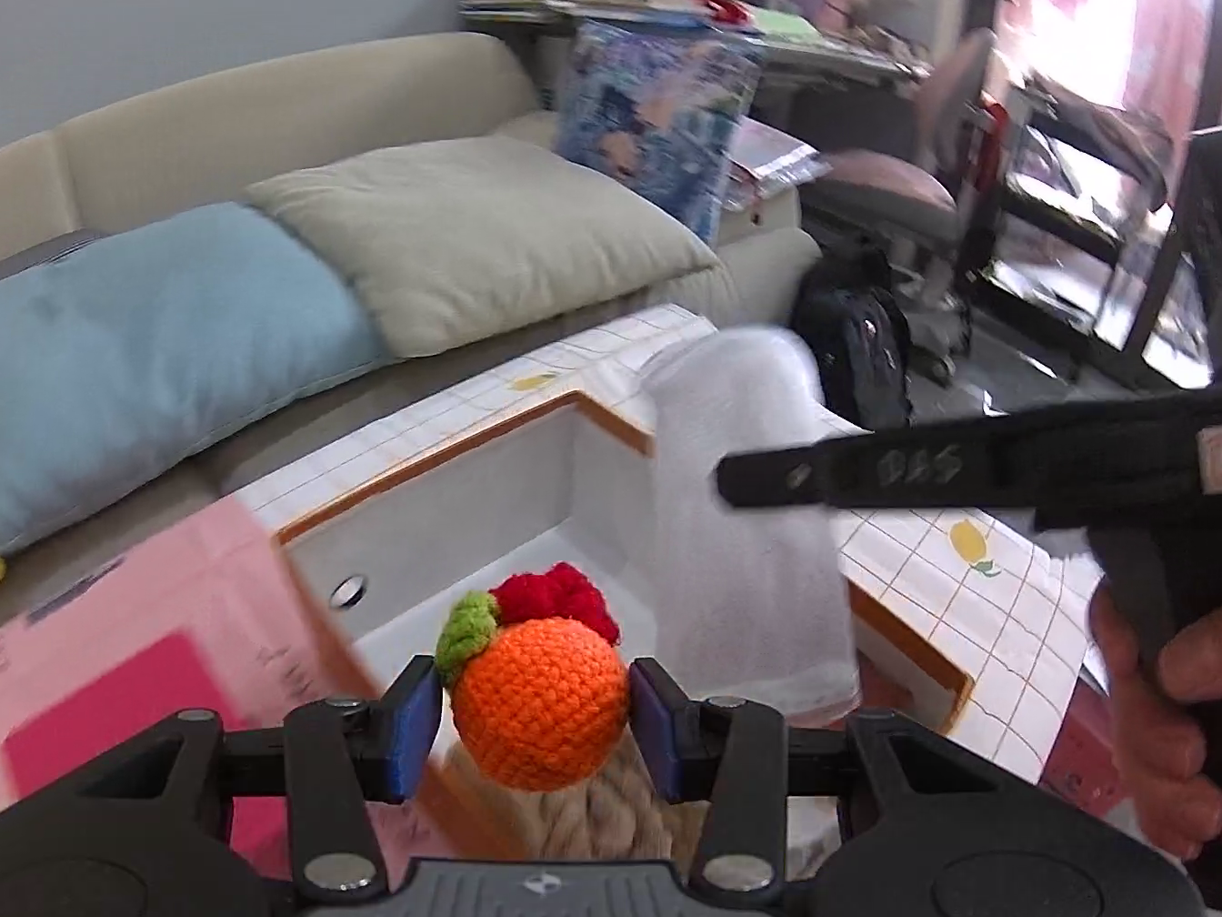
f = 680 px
From the lens, the red tuft at (561, 593) is about 15.8 cm away.
The distance from the crocheted orange ball at (540, 703) to the red tuft at (561, 593) is 3.3 cm.
A grasp on the crocheted orange ball requires a jaw opening of about 3.8 cm.
Measured from the camera, the crocheted orange ball is 13.2 cm away.
